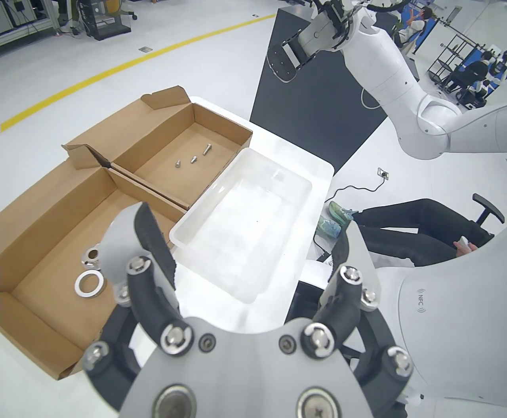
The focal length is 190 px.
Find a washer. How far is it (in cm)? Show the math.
Location: (96, 292)
Opposite edges: (89, 270), (89, 297)
Size in pixels = 297 - 270 = 27 px
Physical size ≈ 5.1 cm
Distance from the camera = focal length · physical size / size in pixels = 190 · 5.1 / 27 = 35.9 cm
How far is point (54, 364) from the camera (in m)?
0.237
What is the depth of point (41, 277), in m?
0.334
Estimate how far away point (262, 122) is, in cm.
135.8
